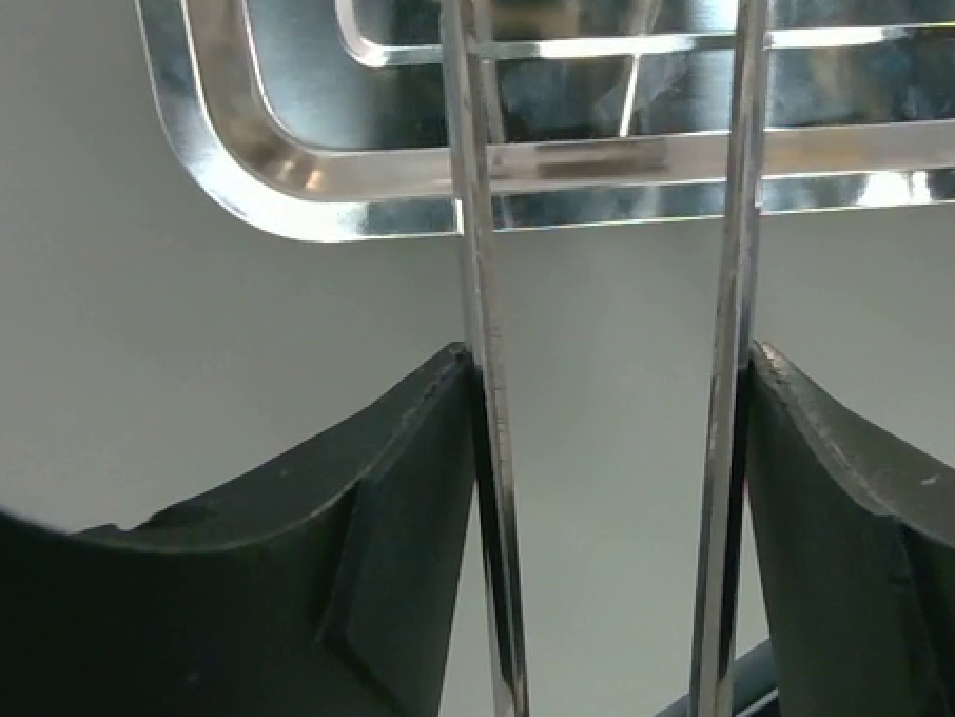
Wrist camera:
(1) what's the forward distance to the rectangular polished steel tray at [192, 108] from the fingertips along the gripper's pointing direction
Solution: 2.6 inches
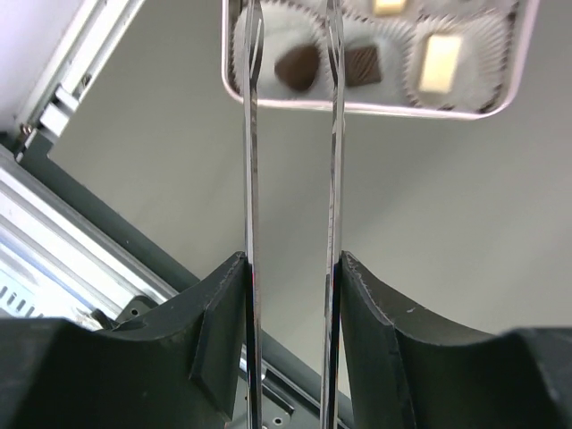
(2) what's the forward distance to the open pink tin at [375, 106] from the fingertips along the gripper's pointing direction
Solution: 4.5 inches
